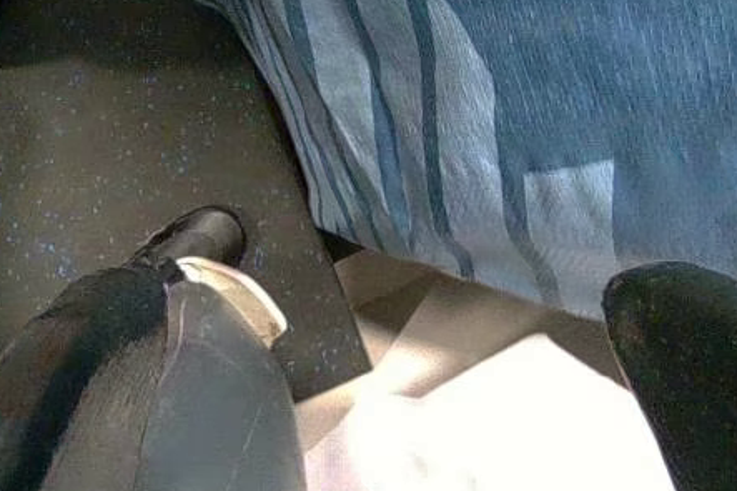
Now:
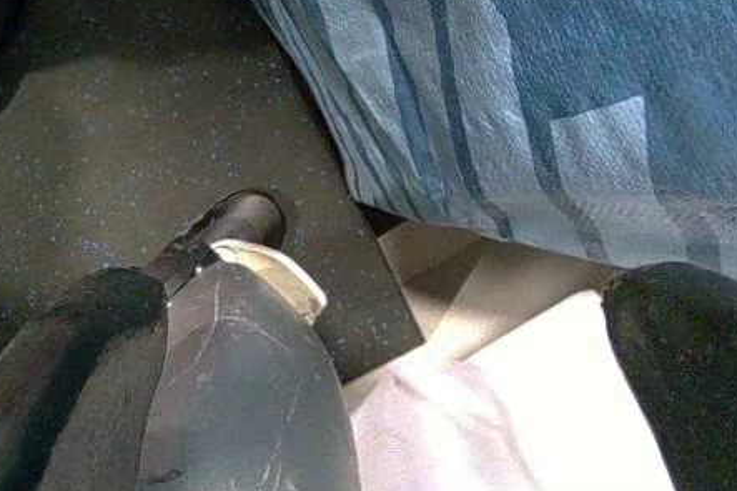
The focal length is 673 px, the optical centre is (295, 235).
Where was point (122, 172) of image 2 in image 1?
[86, 177]
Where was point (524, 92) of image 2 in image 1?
[503, 145]
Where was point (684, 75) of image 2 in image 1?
[653, 148]
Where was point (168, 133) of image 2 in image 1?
[137, 143]
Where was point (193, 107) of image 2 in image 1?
[165, 119]
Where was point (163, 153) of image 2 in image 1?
[130, 163]
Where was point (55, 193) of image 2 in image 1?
[16, 193]
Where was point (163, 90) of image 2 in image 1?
[136, 100]
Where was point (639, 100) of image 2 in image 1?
[609, 165]
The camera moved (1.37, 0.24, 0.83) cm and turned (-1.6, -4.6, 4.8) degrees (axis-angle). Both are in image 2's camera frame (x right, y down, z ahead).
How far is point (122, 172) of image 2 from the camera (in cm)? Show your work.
In image 1: (86, 177)
Lens distortion: small
With the camera's turn undone = (86, 177) rotated by (1.6, 4.6, -4.8) degrees = (139, 175)
Disparity in x = 139 − 122 = 17 px
Pixels from centre = 139 − 295 = -156 px
Depth = (focal length × move right − pixels from centre × move ahead) / disparity = (673 × 1.37 − (-156) × 0.83) / 17 = (922.01 − (-129.48)) / 17 = 1051.49 / 17 = 61.9 cm
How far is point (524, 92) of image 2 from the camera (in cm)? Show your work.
In image 1: (503, 145)
Lens distortion: small
With the camera's turn undone = (503, 145) rotated by (1.6, 4.6, -4.8) degrees = (555, 103)
Disparity in x = 555 − 524 = 31 px
Pixels from centre = 555 − 295 = 260 px
Depth = (focal length × move right − pixels from centre × move ahead) / disparity = (673 × 1.37 − 260 × 0.83) / 31 = (922.01 − 215.8) / 31 = 706.21 / 31 = 22.8 cm
